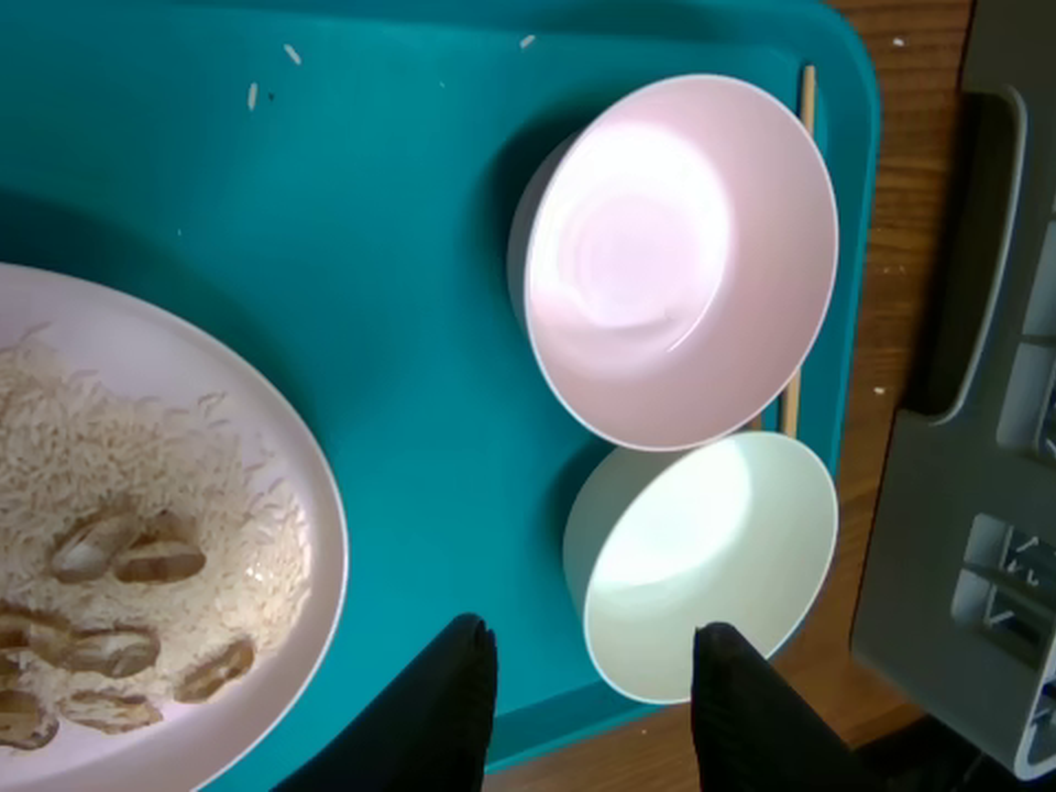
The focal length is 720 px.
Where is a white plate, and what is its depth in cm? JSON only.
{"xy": [157, 359], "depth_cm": 20.4}
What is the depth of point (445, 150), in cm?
22.8
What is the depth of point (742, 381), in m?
0.267
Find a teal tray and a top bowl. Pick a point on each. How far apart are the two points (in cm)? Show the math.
Teal tray: at (298, 218), depth ≈ 21.5 cm
Top bowl: at (674, 232), depth ≈ 26.9 cm
Offset in the image plane ≈ 12.0 cm
Depth offset = 26.9 − 21.5 = 5.4 cm
Distance = √(offset in the image plane² + depth offset²) = √(12.0² + 5.4²) = 13.2 cm
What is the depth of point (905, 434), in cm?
37.0
